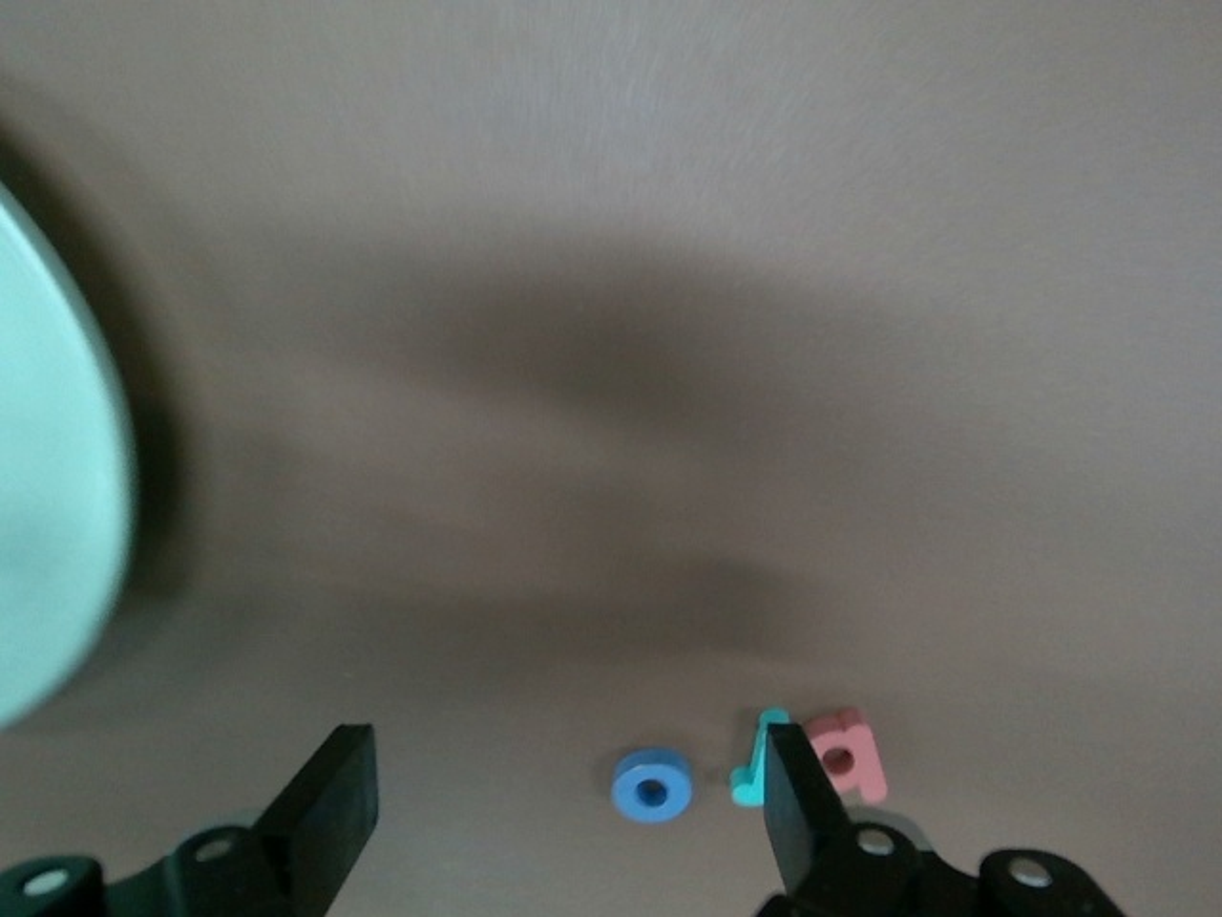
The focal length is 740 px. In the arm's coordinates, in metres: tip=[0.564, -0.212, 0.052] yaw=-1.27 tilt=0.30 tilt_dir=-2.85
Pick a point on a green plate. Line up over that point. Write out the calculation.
Green plate: pixel (65, 428)
Spot straight below the gripper: (582, 598)
Gap right in the image ≈ -0.133 m
Gap up in the image ≈ 0.059 m
Image right, in the arm's axes = (cos(yaw), sin(yaw)) = (cos(-1.27), sin(-1.27)) = (0.296, -0.955)
Image up, in the arm's axes = (-sin(yaw), cos(yaw)) = (0.955, 0.296)
Move = gap right × image right + gap up × image up = -0.133 × (0.296, -0.955) + 0.059 × (0.955, 0.296) = (0.017, 0.144) m
New position = tip + move = (0.564, -0.212) + (0.017, 0.144) = (0.581, -0.068) m
Length of the move = √(0.017² + 0.144²) = 0.145 m
Lined up to begin with (within 0.02 m)? 0.145 ≥ 0.02, so no
